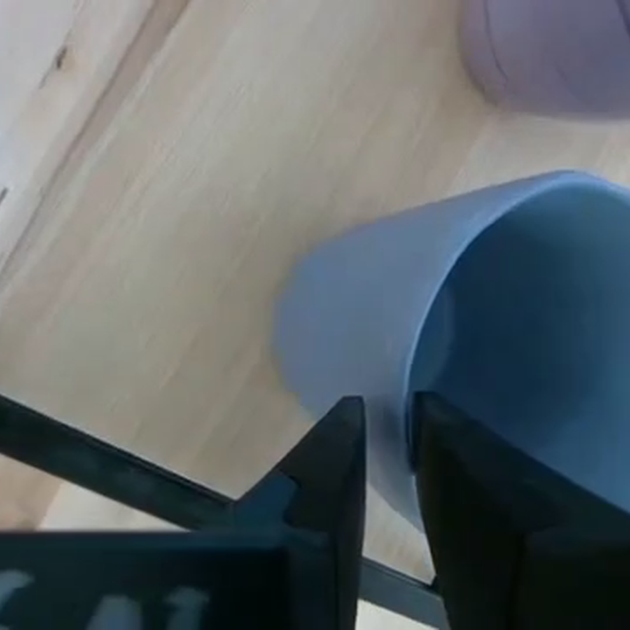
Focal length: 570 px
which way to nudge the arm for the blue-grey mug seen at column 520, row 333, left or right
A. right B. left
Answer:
A
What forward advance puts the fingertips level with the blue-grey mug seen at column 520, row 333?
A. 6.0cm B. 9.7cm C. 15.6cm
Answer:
A
